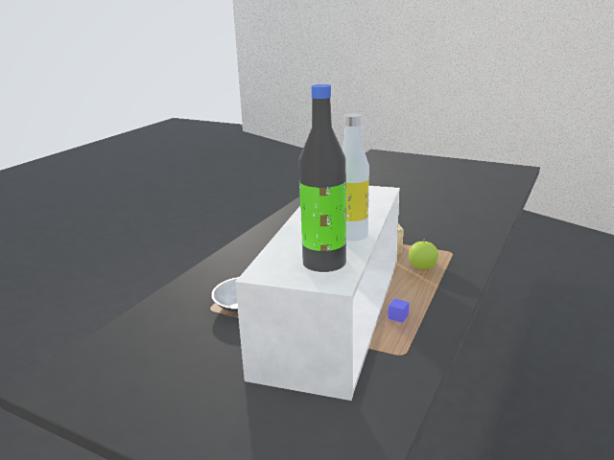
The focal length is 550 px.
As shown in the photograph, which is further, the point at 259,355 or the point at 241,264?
the point at 241,264

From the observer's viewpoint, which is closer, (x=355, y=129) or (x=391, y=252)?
(x=355, y=129)

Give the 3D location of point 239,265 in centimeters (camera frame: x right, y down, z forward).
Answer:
(-17.2, 9.2, 139.4)

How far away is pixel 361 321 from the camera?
3.685ft

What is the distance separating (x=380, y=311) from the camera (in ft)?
3.85

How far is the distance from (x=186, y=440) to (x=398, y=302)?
20.11 inches

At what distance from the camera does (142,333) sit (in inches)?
44.49

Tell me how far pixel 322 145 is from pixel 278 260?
0.23 m

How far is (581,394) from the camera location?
2153mm

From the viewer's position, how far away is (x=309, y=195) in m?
0.87

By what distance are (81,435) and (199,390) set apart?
0.20 meters

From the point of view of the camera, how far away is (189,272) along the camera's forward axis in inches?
53.90

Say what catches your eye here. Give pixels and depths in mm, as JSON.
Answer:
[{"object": "cube", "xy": [398, 310], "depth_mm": 1128}, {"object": "bottle", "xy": [322, 190], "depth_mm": 860}]

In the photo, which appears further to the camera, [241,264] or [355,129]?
[241,264]

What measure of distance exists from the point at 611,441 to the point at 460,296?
1.18 meters

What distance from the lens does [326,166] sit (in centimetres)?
84.5

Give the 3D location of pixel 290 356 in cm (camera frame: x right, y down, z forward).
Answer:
(-2.8, 21.3, 92.5)

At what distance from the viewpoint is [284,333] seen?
90.9cm
